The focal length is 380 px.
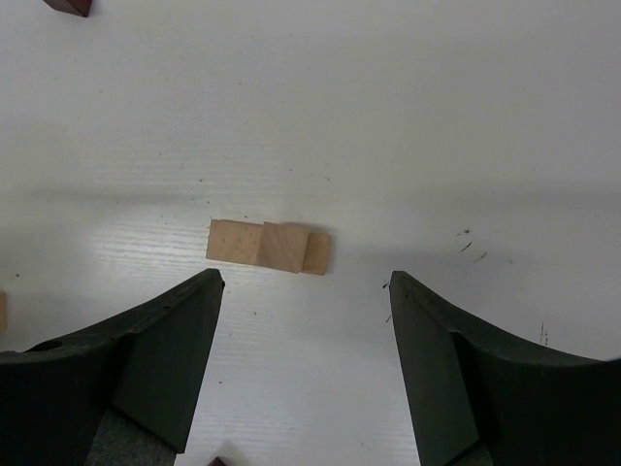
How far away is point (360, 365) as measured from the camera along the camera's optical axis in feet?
0.95

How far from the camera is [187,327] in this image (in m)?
0.11

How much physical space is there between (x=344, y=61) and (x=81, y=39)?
21.4cm

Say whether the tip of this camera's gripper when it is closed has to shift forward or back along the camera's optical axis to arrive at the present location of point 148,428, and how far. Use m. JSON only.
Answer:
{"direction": "back", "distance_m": 0.060}

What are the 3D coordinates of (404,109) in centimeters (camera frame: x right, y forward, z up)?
(6.6, 29.5, 9.4)

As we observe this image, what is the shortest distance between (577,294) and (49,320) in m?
0.41

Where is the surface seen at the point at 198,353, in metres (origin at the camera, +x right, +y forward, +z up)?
(-0.039, 0.124, -0.040)

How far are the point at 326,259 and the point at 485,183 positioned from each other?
135 mm

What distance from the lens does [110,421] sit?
0.07m

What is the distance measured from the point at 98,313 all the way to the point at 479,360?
311 mm

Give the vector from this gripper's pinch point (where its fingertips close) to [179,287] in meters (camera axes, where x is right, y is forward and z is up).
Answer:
(-0.038, -0.028, 0.001)

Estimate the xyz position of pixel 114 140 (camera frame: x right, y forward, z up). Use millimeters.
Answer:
(-164, 302, 72)

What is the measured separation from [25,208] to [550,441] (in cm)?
37.1

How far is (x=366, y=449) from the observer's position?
28.8 centimetres

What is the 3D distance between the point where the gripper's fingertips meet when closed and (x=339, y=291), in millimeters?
148

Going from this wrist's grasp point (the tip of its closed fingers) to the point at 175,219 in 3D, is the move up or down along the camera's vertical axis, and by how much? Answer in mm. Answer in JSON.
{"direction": "up", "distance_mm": 27}

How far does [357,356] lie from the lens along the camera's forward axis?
0.953 ft

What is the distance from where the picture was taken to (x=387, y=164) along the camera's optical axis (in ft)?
0.96

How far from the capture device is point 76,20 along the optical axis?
0.31 metres

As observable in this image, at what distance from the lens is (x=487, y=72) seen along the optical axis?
293mm

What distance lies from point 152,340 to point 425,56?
28.9 centimetres

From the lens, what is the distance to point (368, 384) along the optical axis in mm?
290
